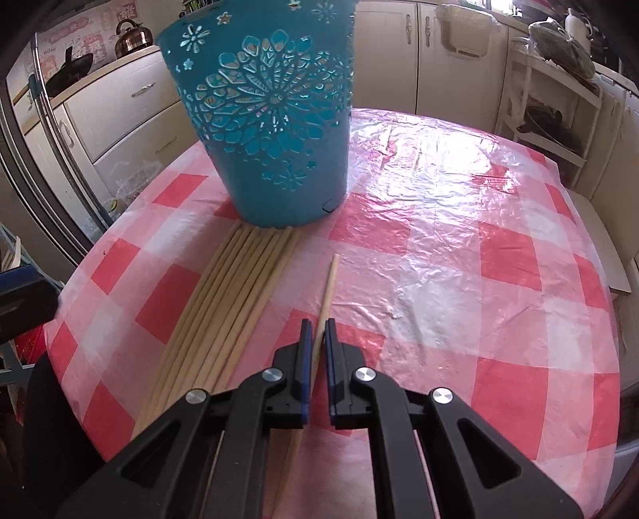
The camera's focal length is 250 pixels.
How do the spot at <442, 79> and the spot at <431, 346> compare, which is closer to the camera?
the spot at <431, 346>
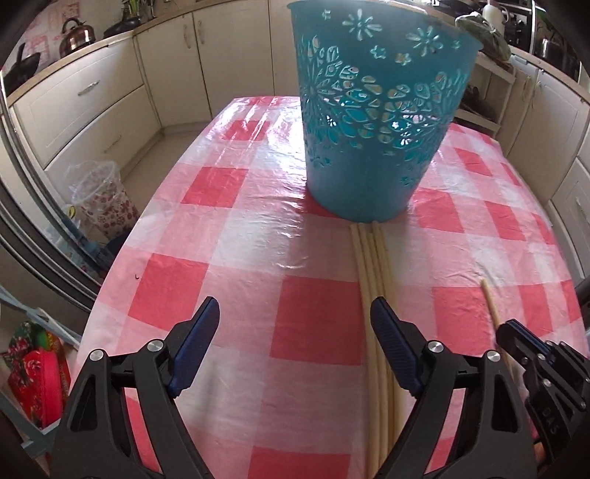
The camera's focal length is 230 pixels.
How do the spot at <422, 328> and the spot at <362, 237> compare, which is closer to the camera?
the spot at <422, 328>
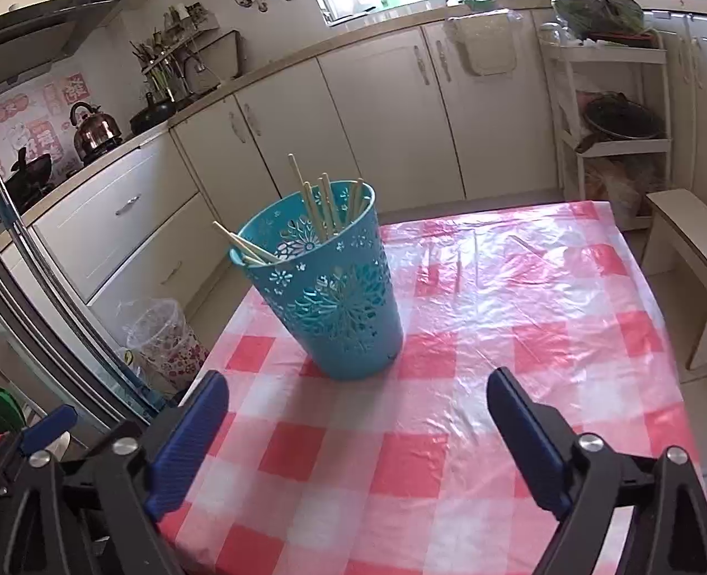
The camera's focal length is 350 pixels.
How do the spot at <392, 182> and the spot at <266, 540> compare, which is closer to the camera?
the spot at <266, 540>
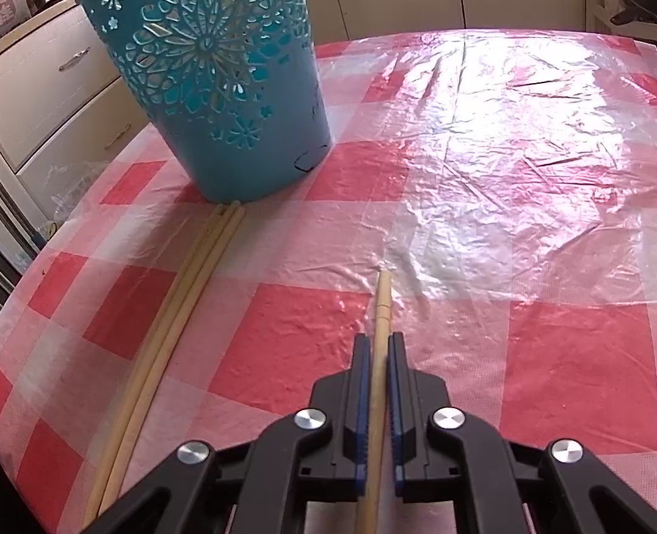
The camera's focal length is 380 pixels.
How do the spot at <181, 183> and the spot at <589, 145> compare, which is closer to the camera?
the spot at <589, 145>
